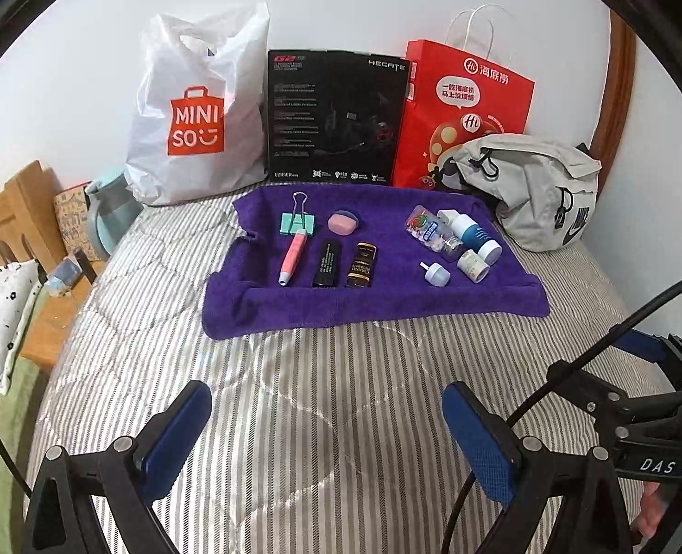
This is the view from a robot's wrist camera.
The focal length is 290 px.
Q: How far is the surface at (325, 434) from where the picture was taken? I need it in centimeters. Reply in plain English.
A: From the viewpoint of this photo, the surface at (325, 434) is 19.1 centimeters away.
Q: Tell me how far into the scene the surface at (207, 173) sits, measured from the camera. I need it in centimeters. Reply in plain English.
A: From the viewpoint of this photo, the surface at (207, 173) is 37.5 centimeters away.
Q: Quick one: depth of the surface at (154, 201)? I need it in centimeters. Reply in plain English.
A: Seen from the camera, the surface at (154, 201) lies at a depth of 38.9 centimeters.
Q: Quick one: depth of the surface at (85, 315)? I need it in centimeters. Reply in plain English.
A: The estimated depth of the surface at (85, 315) from the camera is 24.0 centimeters.
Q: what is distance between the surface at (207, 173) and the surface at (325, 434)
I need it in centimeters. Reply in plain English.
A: The surface at (207, 173) and the surface at (325, 434) are 38.3 centimeters apart.
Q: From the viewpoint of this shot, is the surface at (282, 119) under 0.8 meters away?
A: Yes
